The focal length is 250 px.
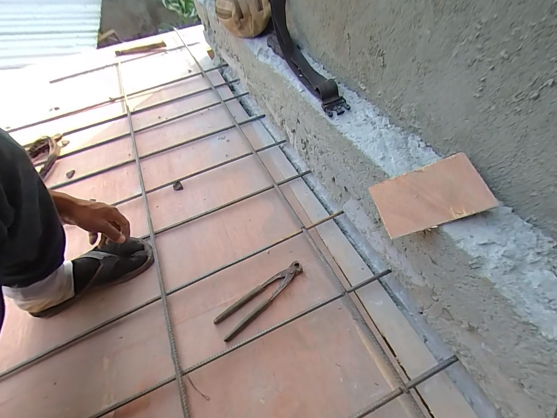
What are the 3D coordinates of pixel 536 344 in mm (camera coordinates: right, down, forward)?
(278, 145, 272)

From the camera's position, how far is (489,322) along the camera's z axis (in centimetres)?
32.2

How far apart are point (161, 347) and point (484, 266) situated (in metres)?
0.578

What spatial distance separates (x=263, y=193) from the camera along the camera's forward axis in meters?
0.723

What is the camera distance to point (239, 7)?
616 millimetres

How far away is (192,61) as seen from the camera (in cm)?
111.2

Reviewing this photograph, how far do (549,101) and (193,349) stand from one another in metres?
0.643

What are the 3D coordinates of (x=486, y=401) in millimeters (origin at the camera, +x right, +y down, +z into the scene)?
(350, 325, 426)

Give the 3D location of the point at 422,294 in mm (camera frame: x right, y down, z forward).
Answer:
(257, 153, 451)

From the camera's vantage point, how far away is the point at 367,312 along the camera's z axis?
52.2cm

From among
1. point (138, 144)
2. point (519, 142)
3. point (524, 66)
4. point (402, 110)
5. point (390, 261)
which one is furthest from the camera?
point (138, 144)

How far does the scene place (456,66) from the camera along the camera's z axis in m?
0.310

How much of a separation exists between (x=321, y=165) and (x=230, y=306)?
1.254 feet

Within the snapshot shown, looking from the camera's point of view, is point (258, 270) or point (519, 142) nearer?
point (519, 142)

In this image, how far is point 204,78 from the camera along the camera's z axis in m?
1.058

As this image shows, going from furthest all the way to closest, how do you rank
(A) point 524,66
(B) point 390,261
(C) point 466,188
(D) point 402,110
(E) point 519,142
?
1. (B) point 390,261
2. (D) point 402,110
3. (C) point 466,188
4. (E) point 519,142
5. (A) point 524,66

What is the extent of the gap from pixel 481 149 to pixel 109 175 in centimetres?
93.5

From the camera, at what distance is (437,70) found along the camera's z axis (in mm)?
334

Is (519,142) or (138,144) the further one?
(138,144)

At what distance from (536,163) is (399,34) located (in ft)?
0.814

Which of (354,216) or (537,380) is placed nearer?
(537,380)

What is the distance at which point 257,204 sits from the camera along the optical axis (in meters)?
0.715

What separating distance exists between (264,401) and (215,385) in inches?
3.76
